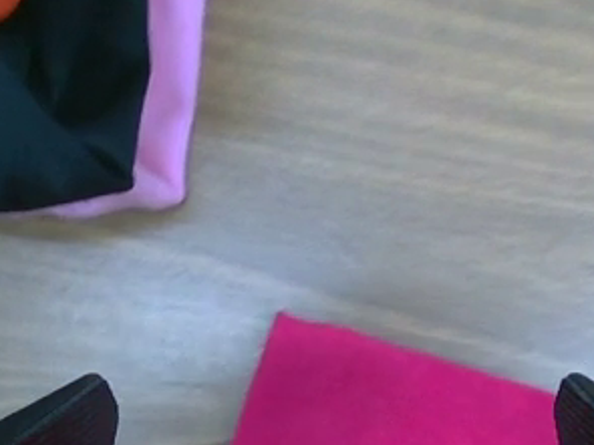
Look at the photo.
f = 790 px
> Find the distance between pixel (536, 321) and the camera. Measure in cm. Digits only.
21.9
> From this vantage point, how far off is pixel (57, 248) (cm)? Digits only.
22.8
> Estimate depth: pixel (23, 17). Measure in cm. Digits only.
18.4
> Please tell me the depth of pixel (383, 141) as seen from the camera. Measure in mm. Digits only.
229
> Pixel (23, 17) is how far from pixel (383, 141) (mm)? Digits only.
99
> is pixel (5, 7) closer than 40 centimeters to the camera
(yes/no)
yes
